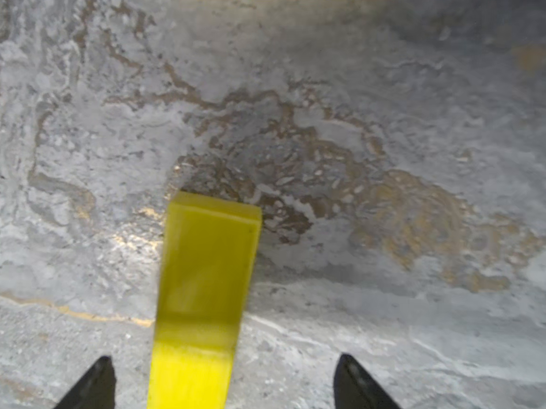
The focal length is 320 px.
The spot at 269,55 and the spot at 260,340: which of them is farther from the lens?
the spot at 260,340

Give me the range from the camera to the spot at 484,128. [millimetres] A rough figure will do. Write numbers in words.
one hundred five millimetres

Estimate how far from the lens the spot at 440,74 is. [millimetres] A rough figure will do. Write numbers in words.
one hundred millimetres

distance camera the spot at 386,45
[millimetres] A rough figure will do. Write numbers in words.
ninety-seven millimetres

